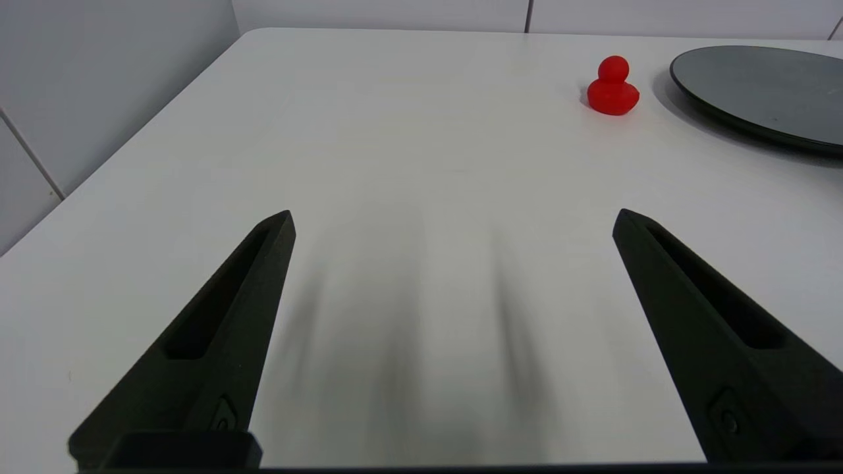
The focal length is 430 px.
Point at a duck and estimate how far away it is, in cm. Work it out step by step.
Location: (612, 89)
Opposite edges: (597, 78), (638, 99)
Size in pixels = √((638 − 597)² + (99 − 78)²) = 46 px
Real size ≈ 4.2 cm
Depth = focal length × real size ÷ size in pixels = 430 × 4.2 ÷ 46 = 39.3 cm
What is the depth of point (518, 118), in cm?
38.8
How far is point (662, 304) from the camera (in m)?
0.099
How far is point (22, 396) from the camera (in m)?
0.186
